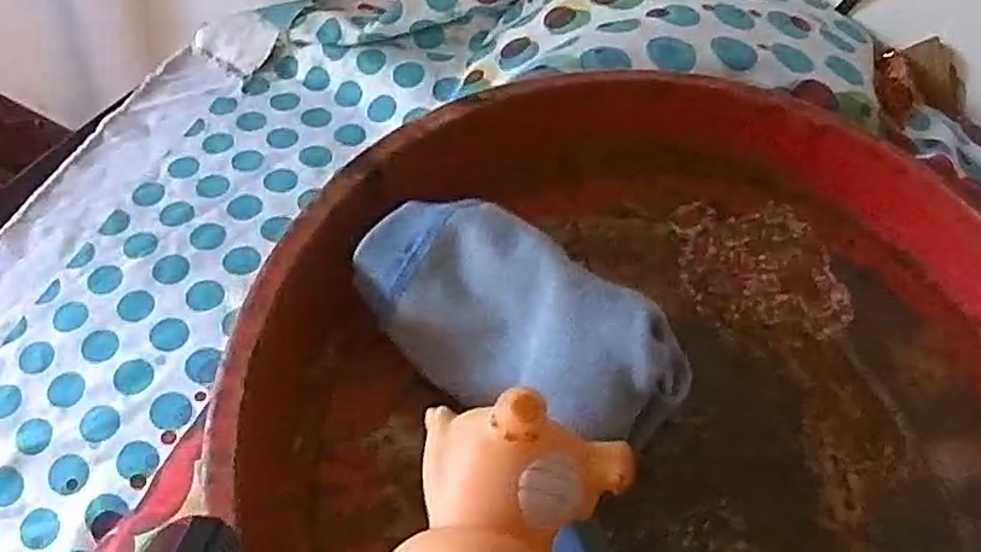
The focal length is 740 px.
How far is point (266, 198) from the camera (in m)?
0.492
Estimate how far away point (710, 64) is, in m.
0.312
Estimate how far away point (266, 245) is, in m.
0.464
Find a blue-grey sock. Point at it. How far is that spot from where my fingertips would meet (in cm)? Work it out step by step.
Where the fingertips would meet: at (391, 525), depth ≈ 13.1 cm
Blue-grey sock: at (475, 292), depth ≈ 20.2 cm
Ahead = object depth − fingertip depth = 20.2 − 13.1 = 7.1 cm
Right of the fingertips ≈ 2.3 cm
Down from the fingertips ≈ -4.6 cm
Straight-line distance = √(ahead² + right² + down²) = √(7.1² + 2.3² + (-4.6)²) = 8.8 cm
